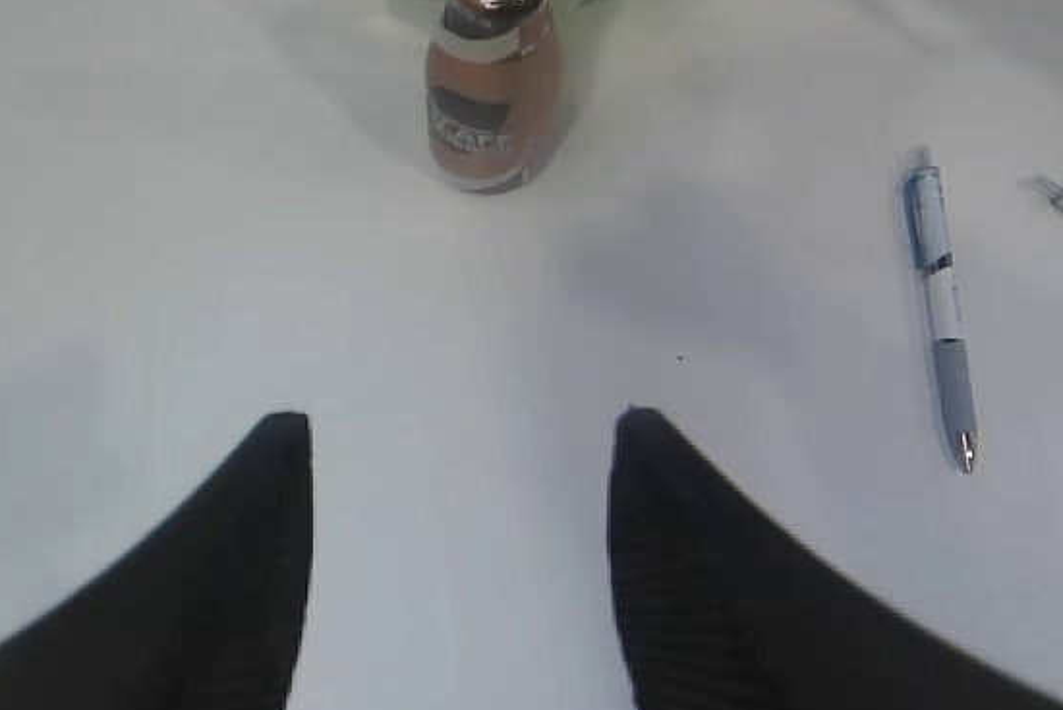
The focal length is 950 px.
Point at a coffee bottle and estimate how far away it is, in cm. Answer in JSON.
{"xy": [493, 57], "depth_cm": 35.2}
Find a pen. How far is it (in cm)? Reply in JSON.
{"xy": [928, 219], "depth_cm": 43.4}
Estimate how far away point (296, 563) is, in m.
0.11
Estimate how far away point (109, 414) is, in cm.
41.5
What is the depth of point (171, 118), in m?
0.47
